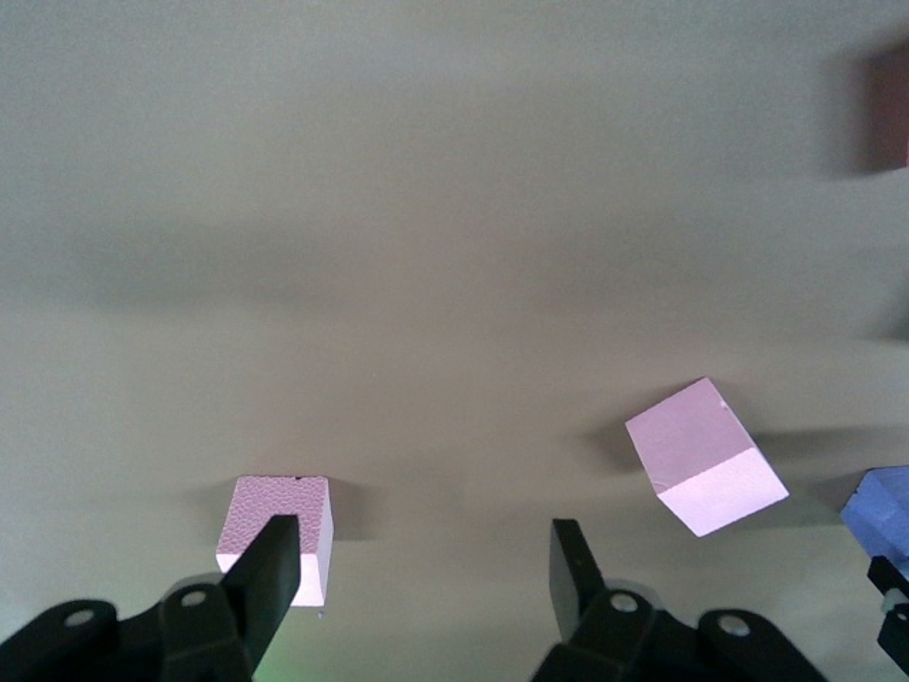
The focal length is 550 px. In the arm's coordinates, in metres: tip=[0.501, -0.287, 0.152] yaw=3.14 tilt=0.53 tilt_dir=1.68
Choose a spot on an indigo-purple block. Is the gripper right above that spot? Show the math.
Indigo-purple block: pixel (875, 512)
Spot straight below the gripper: (418, 292)
Offset right in the picture ≈ 0.333 m
Offset up in the picture ≈ -0.201 m
Picture right, in the arm's axes = (cos(yaw), sin(yaw)) = (cos(3.14), sin(3.14)) = (-1.000, 0.002)
Picture up, in the arm's axes = (-sin(yaw), cos(yaw)) = (-0.002, -1.000)
Move = offset right × picture right + offset up × picture up = 0.333 × (-1.000, 0.002) + (-0.201) × (-0.002, -1.000) = (-0.333, 0.202) m
New position = tip + move = (0.501, -0.287) + (-0.333, 0.202) = (0.168, -0.085) m
Distance to move = √((-0.333)² + 0.202²) = 0.389 m
Lined up (within 0.02 m)? 0.389 ≥ 0.02, so no
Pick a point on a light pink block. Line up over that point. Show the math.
Light pink block: pixel (708, 472)
Spot straight below the gripper: (418, 292)
Offset right in the picture ≈ 0.157 m
Offset up in the picture ≈ -0.093 m
Picture right, in the arm's axes = (cos(yaw), sin(yaw)) = (cos(3.14), sin(3.14)) = (-1.000, 0.002)
Picture up, in the arm's axes = (-sin(yaw), cos(yaw)) = (-0.002, -1.000)
Move = offset right × picture right + offset up × picture up = 0.157 × (-1.000, 0.002) + (-0.093) × (-0.002, -1.000) = (-0.157, 0.093) m
New position = tip + move = (0.501, -0.287) + (-0.157, 0.093) = (0.344, -0.194) m
Distance to move = √((-0.157)² + 0.093²) = 0.182 m
Lined up already (within 0.02 m)? 0.182 ≥ 0.02, so no
